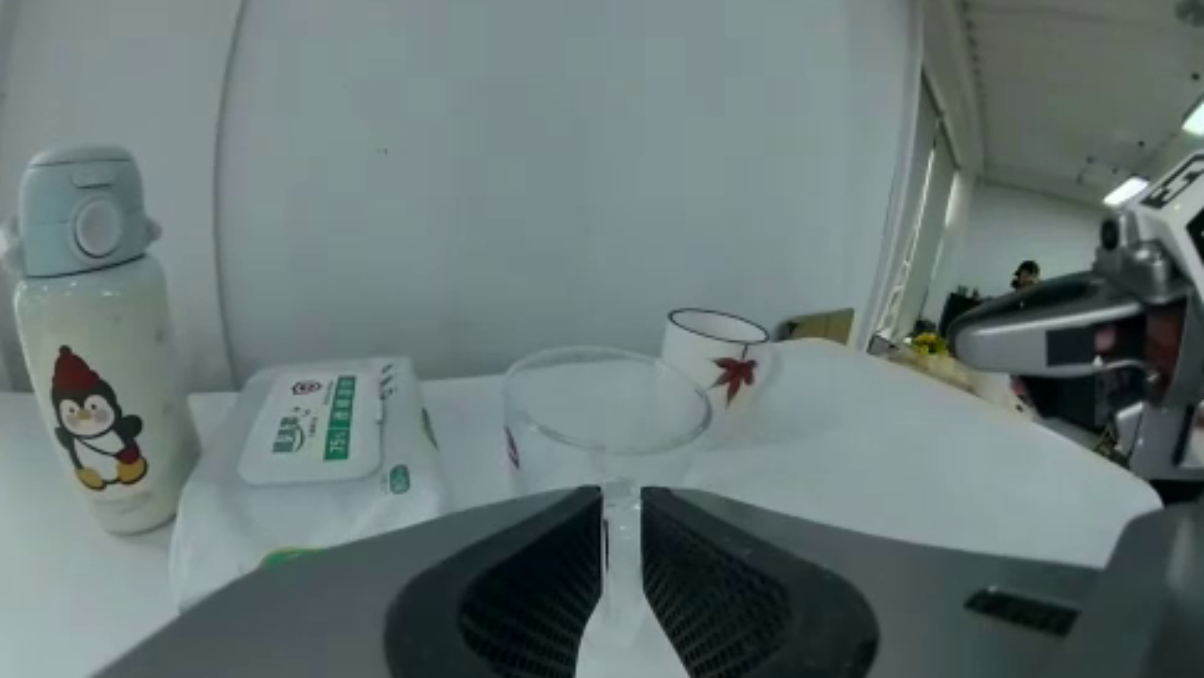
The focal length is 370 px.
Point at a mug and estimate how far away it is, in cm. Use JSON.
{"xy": [723, 353], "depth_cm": 24.1}
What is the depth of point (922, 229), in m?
2.637
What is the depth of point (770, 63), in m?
0.627
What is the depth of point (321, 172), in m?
0.301
